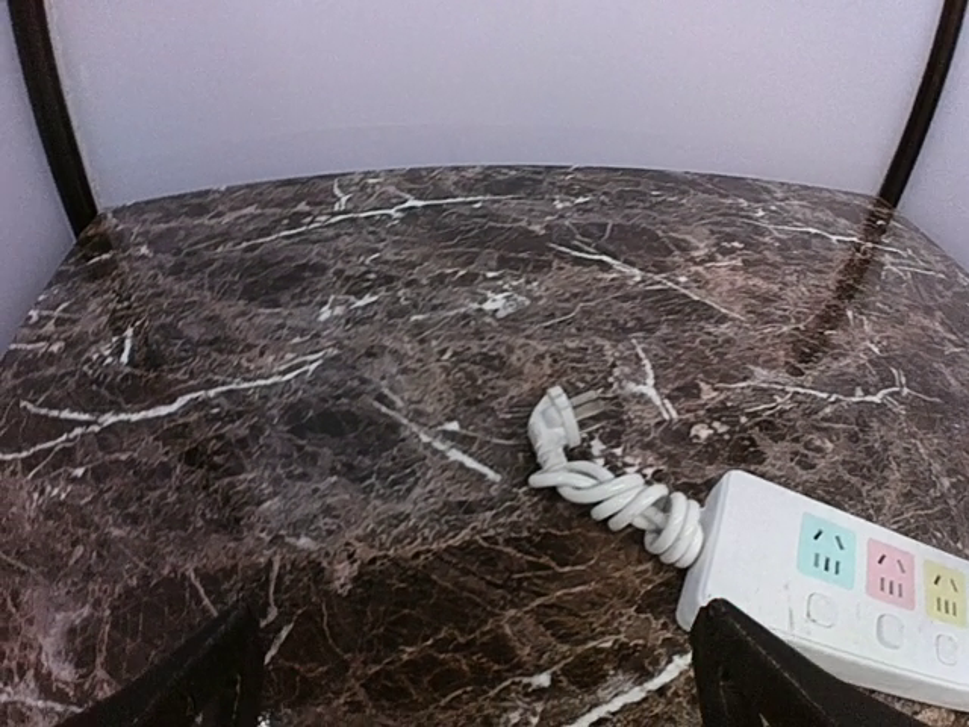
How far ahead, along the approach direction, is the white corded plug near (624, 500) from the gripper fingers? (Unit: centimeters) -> Around 11.1 centimeters forward.
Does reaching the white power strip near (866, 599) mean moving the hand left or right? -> Hmm, right.
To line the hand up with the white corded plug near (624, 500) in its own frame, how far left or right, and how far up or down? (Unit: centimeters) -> Go 6.3 centimeters right and 5.4 centimeters down.
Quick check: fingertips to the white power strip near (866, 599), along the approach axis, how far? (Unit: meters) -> Approx. 0.053 meters.
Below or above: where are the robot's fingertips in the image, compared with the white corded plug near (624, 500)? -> The robot's fingertips appear below the white corded plug near (624, 500) in the image.
